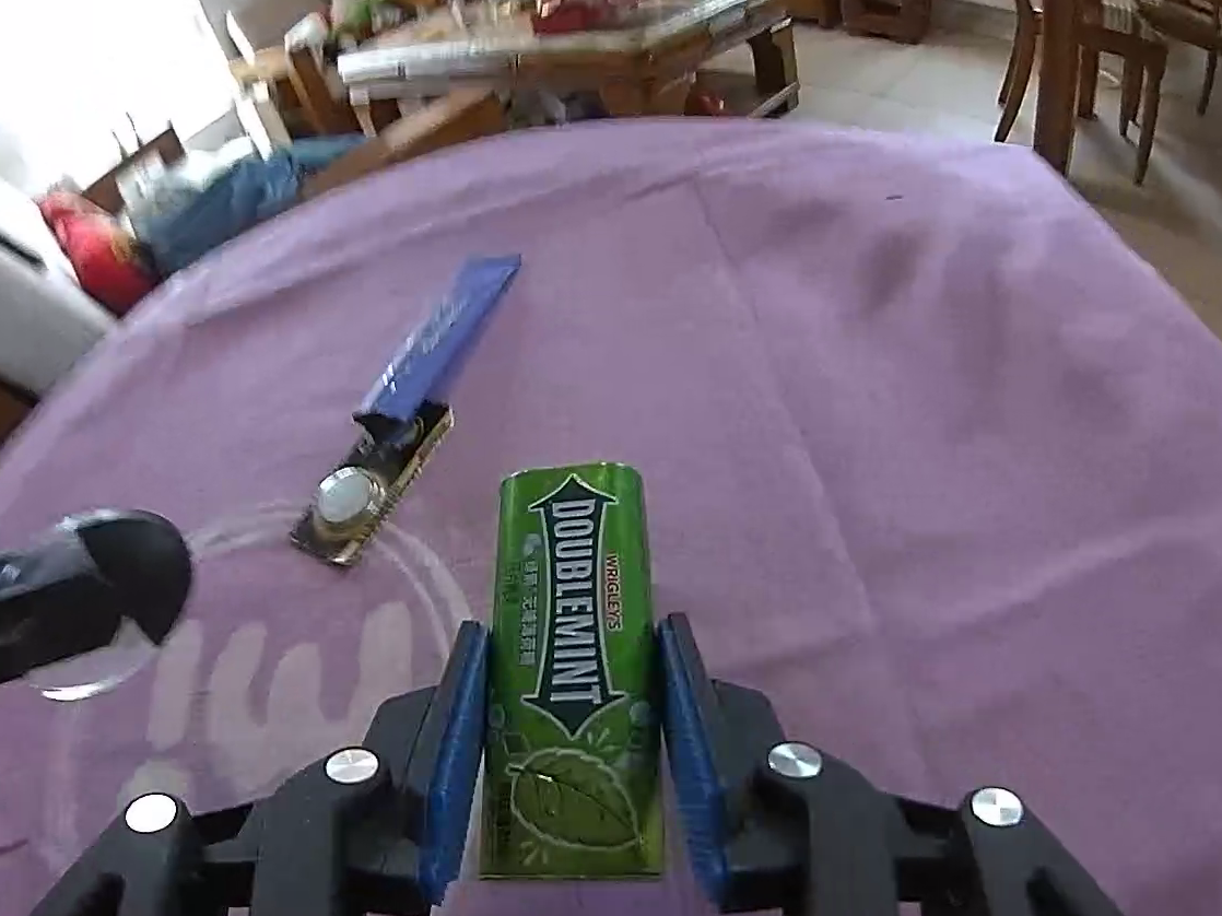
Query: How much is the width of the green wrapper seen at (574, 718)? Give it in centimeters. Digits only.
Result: 2.6
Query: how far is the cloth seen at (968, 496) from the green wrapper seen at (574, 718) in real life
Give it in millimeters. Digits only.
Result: 100
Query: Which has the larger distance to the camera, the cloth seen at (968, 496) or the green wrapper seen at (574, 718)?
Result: cloth
